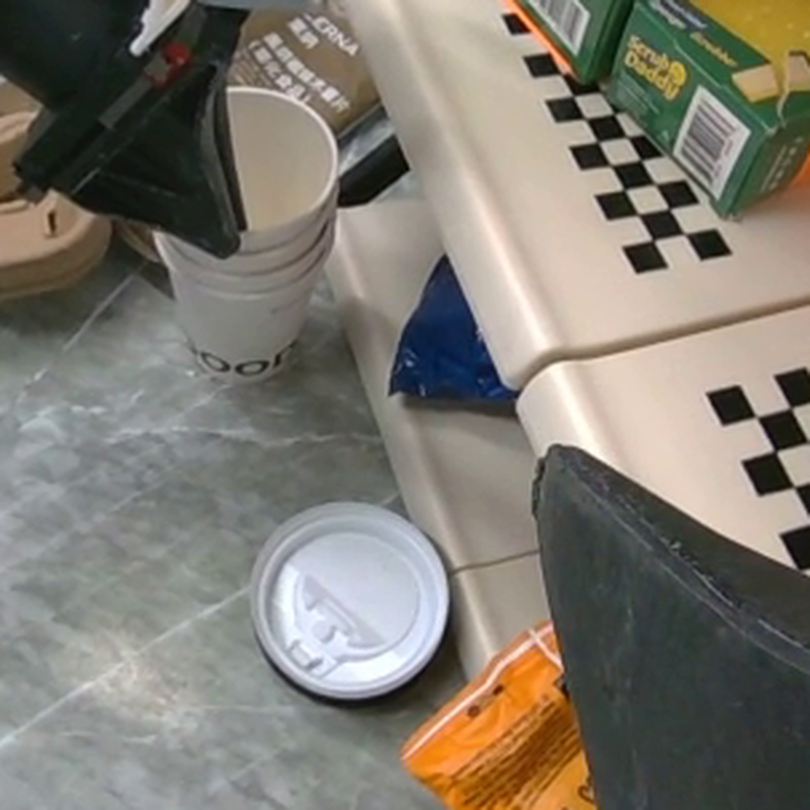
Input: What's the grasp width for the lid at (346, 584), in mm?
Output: Probably around 91 mm.
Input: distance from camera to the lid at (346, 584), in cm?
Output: It's 50.4 cm away.
